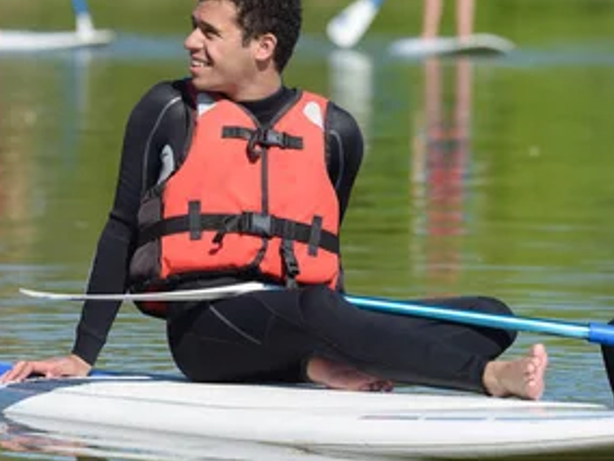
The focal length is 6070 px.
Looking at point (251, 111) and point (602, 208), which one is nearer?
point (251, 111)

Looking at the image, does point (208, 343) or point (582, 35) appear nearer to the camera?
point (208, 343)

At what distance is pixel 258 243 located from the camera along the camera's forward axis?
1447cm

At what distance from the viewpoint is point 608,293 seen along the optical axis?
2002 cm

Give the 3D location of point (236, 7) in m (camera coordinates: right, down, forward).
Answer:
(-0.17, -0.53, 14.40)

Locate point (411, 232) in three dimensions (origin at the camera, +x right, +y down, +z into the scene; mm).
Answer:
(413, 9, 23920)

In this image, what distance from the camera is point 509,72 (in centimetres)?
4663

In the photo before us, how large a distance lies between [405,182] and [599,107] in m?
11.3

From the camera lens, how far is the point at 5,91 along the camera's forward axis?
135 ft

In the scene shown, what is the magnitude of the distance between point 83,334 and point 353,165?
80cm

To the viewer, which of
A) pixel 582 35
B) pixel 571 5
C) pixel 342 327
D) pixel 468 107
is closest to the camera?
pixel 342 327

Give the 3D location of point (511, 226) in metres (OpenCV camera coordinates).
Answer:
(0.83, -0.02, 24.55)

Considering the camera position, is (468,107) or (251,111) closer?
(251,111)

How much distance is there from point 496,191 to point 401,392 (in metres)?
13.1

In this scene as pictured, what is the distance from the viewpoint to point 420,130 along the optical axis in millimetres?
34740

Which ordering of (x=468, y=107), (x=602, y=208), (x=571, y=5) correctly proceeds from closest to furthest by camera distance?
(x=602, y=208), (x=468, y=107), (x=571, y=5)

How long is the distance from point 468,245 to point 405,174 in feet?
21.5

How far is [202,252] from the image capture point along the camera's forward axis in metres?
14.4

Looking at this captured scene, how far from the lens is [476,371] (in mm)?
14476

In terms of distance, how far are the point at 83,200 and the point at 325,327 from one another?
39.6 feet

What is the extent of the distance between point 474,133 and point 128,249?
20.2 m

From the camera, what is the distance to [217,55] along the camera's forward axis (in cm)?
1442

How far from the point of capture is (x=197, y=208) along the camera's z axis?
47.3 ft
